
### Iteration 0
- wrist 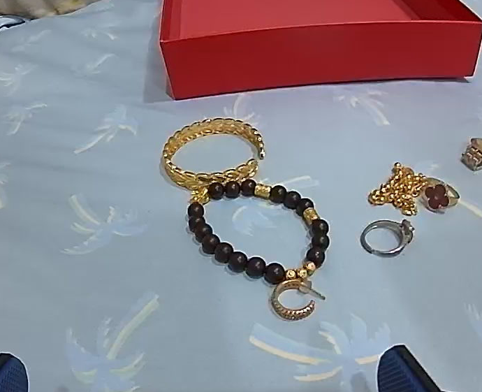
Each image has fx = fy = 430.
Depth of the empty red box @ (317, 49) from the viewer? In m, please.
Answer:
0.282
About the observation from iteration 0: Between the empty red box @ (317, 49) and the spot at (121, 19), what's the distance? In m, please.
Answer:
0.270
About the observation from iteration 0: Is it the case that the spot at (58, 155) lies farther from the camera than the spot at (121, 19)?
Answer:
Nope.

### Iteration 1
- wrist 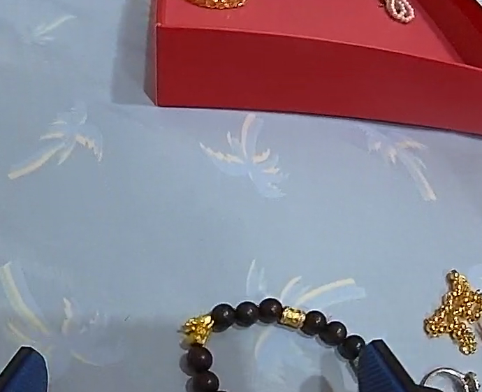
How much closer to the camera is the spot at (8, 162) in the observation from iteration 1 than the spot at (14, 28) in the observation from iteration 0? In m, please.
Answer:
0.317
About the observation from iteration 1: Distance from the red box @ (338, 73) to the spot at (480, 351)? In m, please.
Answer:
0.145
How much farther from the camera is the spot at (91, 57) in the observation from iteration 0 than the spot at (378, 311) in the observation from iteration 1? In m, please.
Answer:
0.232
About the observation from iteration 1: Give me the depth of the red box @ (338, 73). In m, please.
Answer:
0.208
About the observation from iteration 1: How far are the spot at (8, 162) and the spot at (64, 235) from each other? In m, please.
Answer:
0.051
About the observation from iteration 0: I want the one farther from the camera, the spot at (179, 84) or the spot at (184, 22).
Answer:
spot at (184, 22)
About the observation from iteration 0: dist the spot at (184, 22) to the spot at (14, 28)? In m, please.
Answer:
0.262
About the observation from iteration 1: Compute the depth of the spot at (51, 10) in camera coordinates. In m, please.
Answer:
0.272
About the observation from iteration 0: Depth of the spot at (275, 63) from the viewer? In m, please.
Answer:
0.288
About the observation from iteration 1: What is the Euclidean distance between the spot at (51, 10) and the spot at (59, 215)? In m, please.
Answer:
0.198
